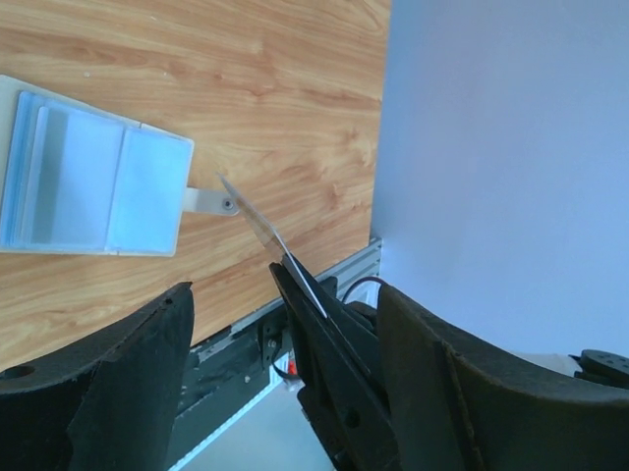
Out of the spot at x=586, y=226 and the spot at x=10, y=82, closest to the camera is the spot at x=10, y=82.
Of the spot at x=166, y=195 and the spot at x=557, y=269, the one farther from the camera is the spot at x=557, y=269.
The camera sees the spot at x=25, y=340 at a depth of 272 millimetres.
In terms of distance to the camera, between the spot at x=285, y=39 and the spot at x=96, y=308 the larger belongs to the spot at x=285, y=39.
